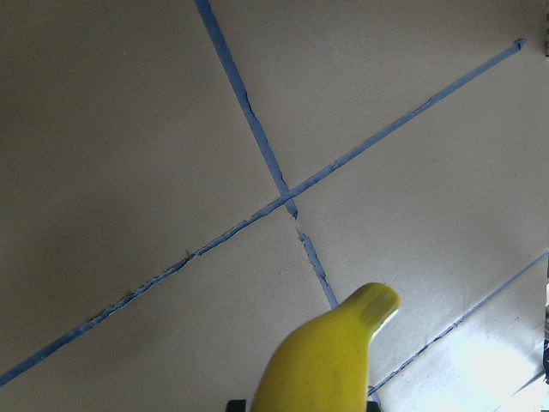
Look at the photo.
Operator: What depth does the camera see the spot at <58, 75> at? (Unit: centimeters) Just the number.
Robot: 27.2
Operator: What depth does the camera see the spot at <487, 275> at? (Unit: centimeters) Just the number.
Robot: 63.8
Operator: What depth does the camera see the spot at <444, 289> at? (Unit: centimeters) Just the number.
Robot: 59.7
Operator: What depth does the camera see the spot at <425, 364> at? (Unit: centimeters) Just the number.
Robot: 65.9
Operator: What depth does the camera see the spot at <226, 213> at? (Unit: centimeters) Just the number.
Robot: 37.6
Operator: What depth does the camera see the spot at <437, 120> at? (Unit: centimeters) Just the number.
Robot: 45.3
